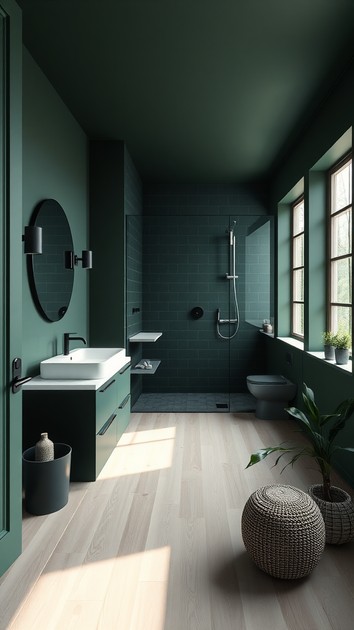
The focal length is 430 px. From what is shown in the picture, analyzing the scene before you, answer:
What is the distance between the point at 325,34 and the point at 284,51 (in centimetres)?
28

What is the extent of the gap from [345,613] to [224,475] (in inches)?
55.3

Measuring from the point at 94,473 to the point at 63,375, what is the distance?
0.70m

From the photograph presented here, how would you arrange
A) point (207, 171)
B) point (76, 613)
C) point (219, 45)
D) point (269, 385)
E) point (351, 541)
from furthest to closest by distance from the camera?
point (207, 171) > point (269, 385) > point (219, 45) > point (351, 541) > point (76, 613)

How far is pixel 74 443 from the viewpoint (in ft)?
9.40

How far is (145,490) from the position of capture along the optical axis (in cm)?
283

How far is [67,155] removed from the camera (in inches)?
148

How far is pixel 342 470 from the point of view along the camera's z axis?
2.99m

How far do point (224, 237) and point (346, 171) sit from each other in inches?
73.3

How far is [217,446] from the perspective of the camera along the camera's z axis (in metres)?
3.68

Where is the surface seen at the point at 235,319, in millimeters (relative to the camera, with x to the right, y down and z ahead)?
(708, 56, 5129)

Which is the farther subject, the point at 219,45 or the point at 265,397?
the point at 265,397

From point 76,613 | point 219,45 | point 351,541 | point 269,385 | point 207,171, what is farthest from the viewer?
point 207,171

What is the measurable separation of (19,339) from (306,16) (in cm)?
244

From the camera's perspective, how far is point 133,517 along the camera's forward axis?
2455 mm

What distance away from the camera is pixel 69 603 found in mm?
1740

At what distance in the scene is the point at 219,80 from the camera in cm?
322

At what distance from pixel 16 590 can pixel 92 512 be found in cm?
73

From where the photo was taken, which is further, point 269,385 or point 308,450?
point 269,385

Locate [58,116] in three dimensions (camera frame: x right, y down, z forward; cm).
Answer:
(-98, -163, 350)

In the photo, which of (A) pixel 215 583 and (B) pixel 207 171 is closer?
(A) pixel 215 583

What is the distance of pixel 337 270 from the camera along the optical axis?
3.75m

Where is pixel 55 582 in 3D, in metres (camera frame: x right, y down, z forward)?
(-0.53, 1.17, 1.87)
